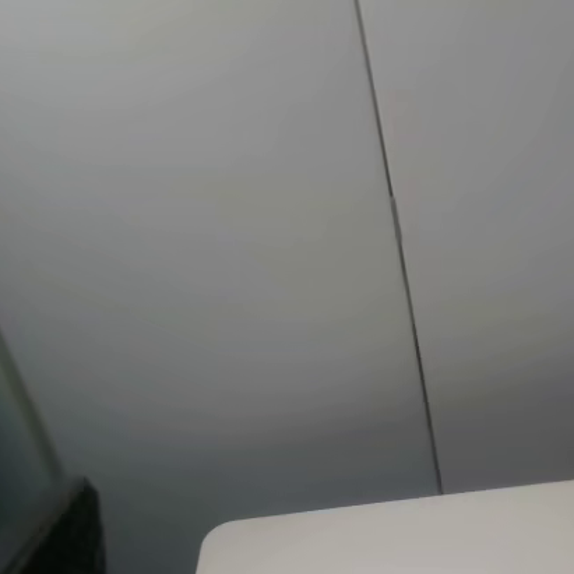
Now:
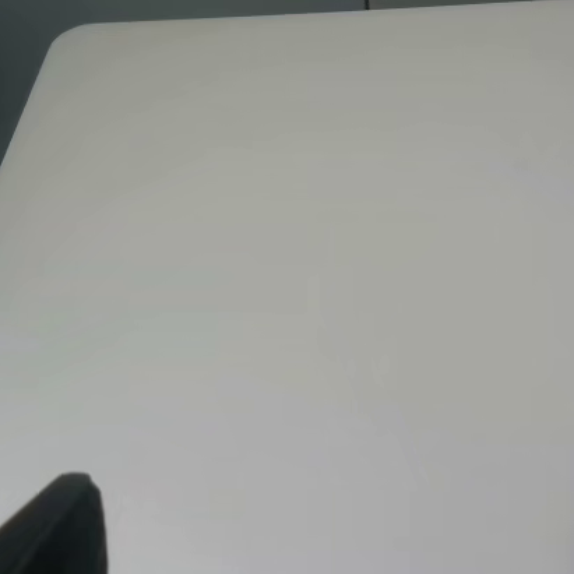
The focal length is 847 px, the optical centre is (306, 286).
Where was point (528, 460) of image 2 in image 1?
out of view
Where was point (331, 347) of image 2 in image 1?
out of view
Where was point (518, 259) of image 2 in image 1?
out of view
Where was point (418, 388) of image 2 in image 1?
out of view
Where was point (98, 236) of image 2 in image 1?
out of view
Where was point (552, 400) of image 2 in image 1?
out of view
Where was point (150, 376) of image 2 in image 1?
out of view
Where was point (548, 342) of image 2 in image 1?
out of view
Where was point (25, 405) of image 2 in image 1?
out of view
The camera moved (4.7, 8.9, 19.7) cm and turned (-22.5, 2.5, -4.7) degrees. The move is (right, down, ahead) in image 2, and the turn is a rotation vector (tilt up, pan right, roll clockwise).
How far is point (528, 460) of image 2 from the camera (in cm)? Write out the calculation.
Same point in image 1: out of view, so can't triangulate
Depth ≈ 40.8 cm
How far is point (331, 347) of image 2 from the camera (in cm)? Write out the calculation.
Same point in image 1: out of view, so can't triangulate
Depth ≈ 46.1 cm
